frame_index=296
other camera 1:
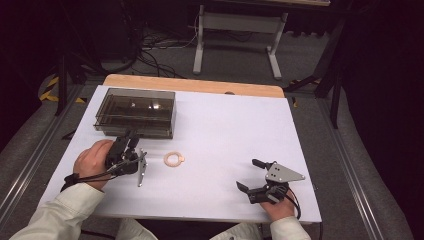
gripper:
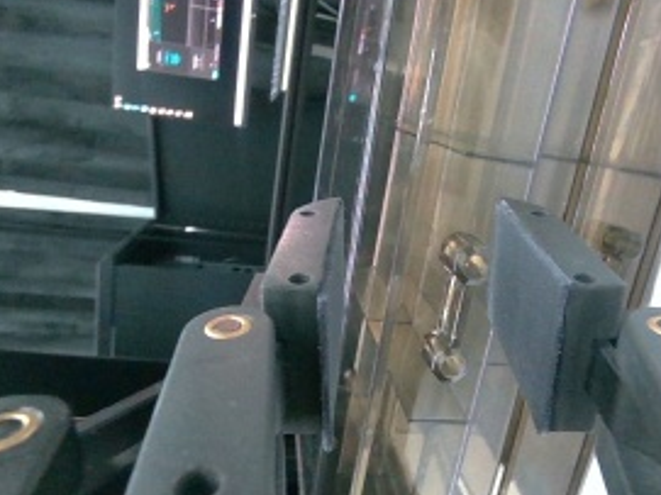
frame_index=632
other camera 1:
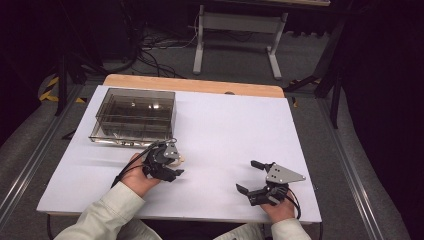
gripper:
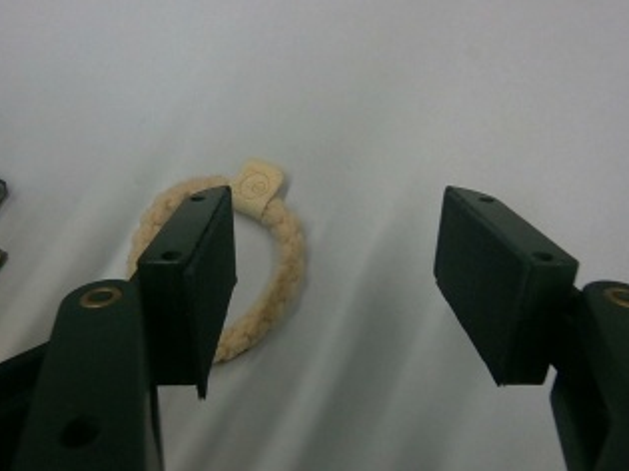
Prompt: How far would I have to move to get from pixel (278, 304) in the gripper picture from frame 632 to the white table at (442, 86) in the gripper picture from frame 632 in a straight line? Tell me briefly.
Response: Around 0.089 metres.

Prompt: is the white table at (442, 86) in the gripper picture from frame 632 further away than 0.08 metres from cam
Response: yes

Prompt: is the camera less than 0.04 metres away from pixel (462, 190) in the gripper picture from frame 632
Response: no

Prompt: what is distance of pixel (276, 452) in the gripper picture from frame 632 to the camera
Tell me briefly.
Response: Somewhere near 0.118 metres.

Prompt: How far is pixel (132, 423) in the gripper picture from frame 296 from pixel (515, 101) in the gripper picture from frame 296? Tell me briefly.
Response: Close to 0.119 metres.

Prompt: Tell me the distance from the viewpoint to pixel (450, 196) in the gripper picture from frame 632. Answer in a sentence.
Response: It's about 0.099 metres away.

